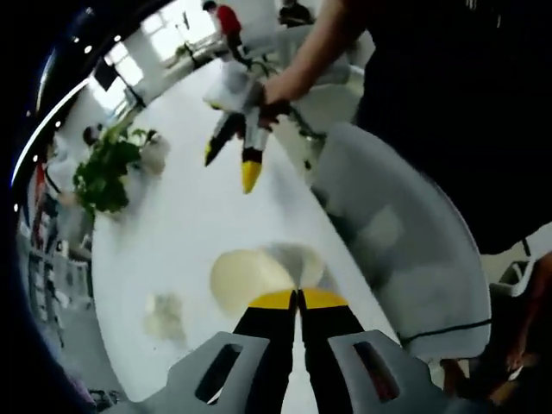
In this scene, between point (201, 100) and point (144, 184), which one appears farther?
point (201, 100)

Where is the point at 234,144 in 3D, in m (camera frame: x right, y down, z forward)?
(-0.171, -0.192, 0.492)

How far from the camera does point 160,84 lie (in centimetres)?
249.1

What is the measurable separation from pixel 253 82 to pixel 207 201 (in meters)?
0.305

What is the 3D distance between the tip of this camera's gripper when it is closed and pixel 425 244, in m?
0.196

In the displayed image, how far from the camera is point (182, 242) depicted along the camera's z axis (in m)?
0.399

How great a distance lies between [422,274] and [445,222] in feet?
0.285

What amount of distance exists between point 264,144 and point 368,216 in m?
0.201

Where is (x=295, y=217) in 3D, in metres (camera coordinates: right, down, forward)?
(0.005, 0.015, 0.364)

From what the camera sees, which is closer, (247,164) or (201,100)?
(247,164)

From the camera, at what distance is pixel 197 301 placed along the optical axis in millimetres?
333

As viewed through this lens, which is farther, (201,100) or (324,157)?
(201,100)

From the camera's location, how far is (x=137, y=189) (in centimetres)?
50.8

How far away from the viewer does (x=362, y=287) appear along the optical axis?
285 millimetres

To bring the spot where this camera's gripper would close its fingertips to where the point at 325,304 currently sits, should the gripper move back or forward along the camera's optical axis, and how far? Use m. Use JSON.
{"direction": "back", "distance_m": 0.031}

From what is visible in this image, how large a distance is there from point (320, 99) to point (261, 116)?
3.080ft

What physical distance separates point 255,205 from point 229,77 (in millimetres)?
265

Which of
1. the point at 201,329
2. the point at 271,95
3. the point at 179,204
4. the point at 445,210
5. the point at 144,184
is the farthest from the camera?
the point at 144,184

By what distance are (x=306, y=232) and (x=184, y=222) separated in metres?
0.322

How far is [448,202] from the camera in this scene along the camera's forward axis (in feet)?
0.547

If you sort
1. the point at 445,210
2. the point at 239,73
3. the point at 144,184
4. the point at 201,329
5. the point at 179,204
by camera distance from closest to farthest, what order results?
the point at 445,210, the point at 239,73, the point at 201,329, the point at 179,204, the point at 144,184

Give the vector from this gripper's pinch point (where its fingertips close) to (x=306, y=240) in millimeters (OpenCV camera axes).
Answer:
(28, 5, 217)

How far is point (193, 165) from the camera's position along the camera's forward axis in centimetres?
50.3

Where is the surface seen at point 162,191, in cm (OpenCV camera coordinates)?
(-43.4, -6.4, 49.7)

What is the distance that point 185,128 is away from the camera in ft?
2.043

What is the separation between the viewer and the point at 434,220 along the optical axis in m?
0.180

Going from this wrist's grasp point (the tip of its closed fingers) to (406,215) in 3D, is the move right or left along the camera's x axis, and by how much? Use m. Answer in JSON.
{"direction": "right", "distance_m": 0.158}
